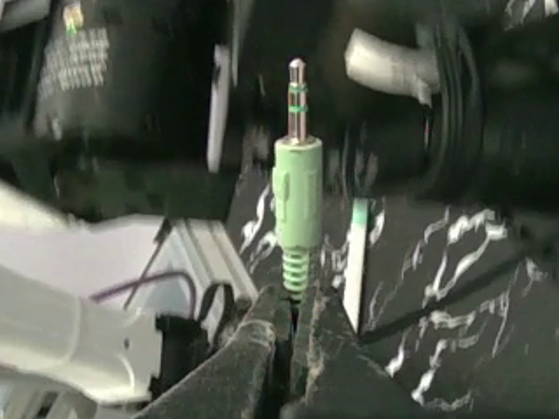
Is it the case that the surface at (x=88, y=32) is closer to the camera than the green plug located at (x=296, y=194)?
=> Nope
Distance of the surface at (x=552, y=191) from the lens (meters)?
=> Around 0.261 meters
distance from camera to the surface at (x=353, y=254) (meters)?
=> Around 0.629 meters
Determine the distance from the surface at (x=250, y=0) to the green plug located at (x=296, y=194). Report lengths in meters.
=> Around 0.075 meters
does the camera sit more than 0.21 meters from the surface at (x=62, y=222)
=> Yep
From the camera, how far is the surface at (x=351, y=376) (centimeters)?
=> Around 9.5 centimeters
